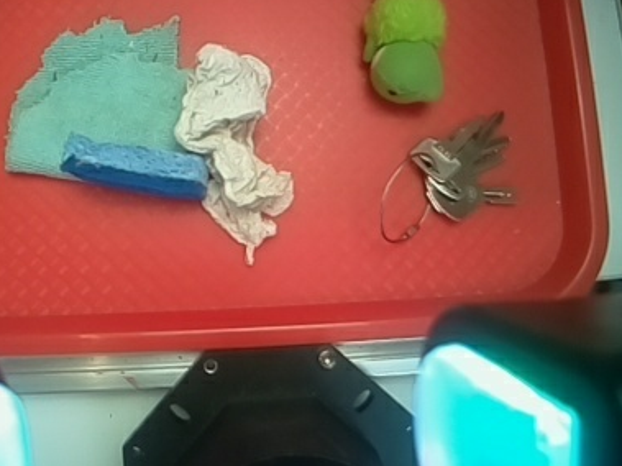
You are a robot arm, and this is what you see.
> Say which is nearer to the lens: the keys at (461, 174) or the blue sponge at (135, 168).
The blue sponge.
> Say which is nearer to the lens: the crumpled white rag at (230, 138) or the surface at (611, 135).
The crumpled white rag at (230, 138).
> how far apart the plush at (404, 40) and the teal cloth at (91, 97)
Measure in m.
0.168 m.
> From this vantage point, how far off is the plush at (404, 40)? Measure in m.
0.277 m.
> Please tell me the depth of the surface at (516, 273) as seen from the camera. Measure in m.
0.315 m.
